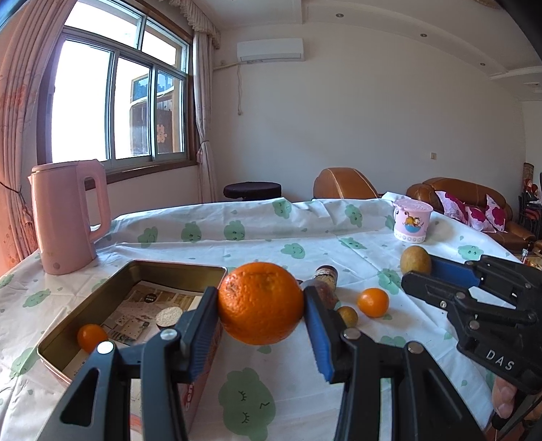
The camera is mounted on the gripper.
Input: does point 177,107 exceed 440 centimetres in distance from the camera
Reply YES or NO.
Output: NO
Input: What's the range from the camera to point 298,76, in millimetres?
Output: 2230 millimetres
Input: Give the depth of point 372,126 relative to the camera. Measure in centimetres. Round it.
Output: 228 centimetres
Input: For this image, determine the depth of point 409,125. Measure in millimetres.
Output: 2190 millimetres
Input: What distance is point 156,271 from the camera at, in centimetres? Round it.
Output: 27 centimetres
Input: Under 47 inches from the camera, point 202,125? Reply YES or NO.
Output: NO
